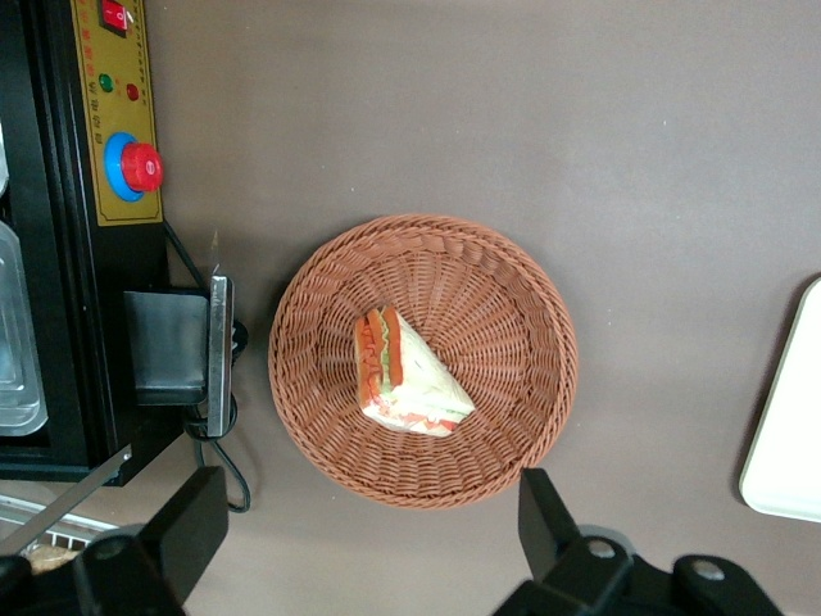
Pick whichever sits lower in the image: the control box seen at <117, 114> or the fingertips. the fingertips
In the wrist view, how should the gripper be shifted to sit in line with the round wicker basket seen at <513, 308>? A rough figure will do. right by 0.11 m and up by 0.00 m
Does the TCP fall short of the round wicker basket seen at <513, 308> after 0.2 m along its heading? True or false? true
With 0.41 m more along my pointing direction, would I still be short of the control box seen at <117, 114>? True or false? false
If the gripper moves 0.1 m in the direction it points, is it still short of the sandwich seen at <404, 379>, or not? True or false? true
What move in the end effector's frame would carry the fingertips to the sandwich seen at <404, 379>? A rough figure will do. right by 0.01 m, down by 0.04 m and forward by 0.23 m
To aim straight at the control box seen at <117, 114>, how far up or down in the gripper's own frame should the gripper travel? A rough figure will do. up by 0.18 m
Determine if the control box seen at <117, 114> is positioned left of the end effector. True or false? true
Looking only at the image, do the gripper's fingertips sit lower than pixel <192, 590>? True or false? false
